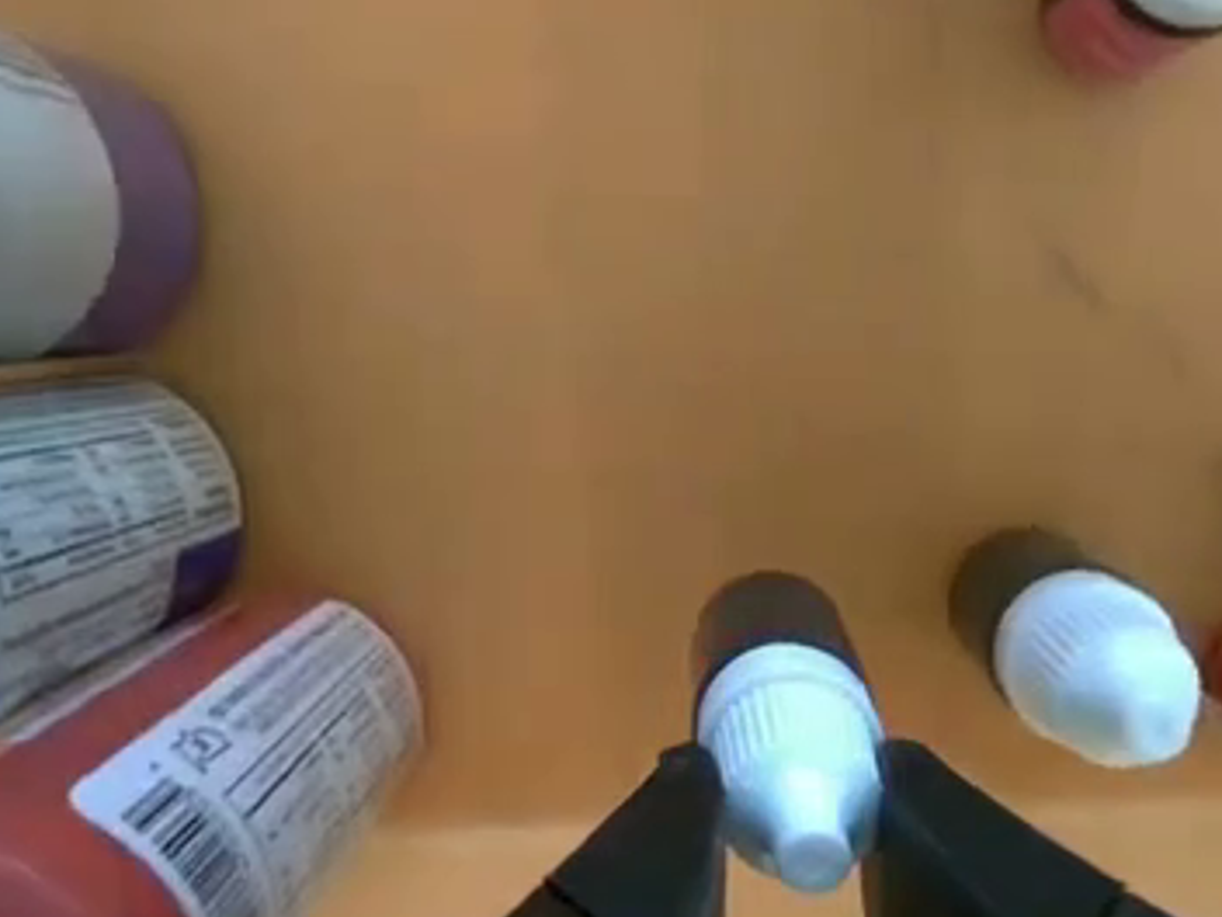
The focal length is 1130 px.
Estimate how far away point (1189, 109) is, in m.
0.13
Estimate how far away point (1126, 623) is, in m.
0.11
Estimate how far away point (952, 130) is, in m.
0.13
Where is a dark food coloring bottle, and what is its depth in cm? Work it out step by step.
Position in the image: (1064, 626)
Opposite edges: (1025, 720), (1124, 581)
Apparent size = sqrt((1124 - 1025)^2 + (720 - 581)^2) = 171 px
Actual size: about 1.7 cm
Depth = focal length * actual size / apparent size = 1130 * 1.7 / 171 = 11.2 cm
